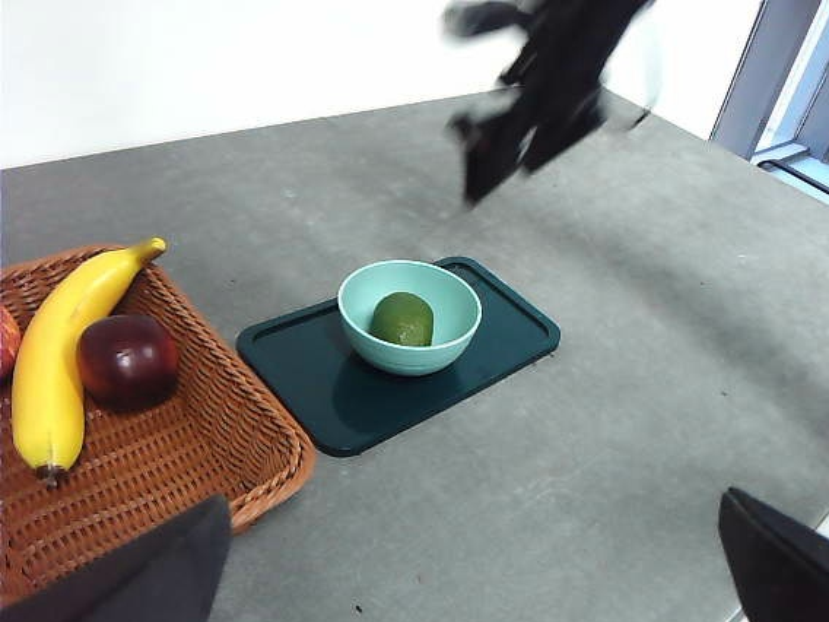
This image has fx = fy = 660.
<question>how far do the fingers have to go forward to get to the dark red apple seen at (x=127, y=354)</question>
<answer>About 12.6 in.</answer>
<question>What's the depth of the yellow banana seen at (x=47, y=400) in this frame?</question>
<answer>About 17.0 in.</answer>
<question>What's the remaining forward stroke to the wicker basket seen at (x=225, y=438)?</question>
<answer>About 12.3 in.</answer>
